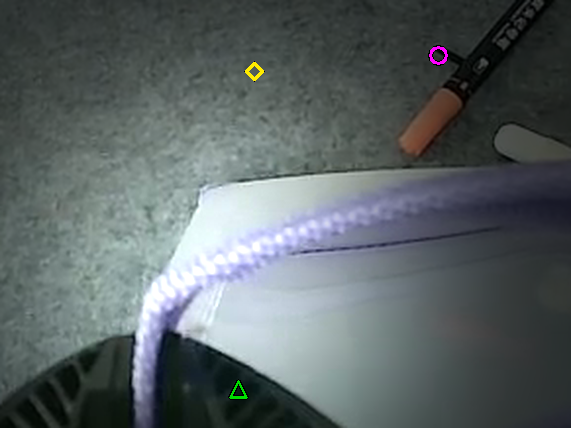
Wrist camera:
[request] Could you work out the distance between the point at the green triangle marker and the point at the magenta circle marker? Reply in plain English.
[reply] The point at the magenta circle marker lies at a distance from the point at the green triangle marker of about 18.9 cm.
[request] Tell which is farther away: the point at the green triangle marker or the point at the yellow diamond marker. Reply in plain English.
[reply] Comparing how far the point at the green triangle marker and the point at the yellow diamond marker are from the camera, the farther is the point at the yellow diamond marker.
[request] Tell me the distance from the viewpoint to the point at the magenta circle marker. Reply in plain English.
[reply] The distance from the camera to the point at the magenta circle marker comes out to 28.5 cm.
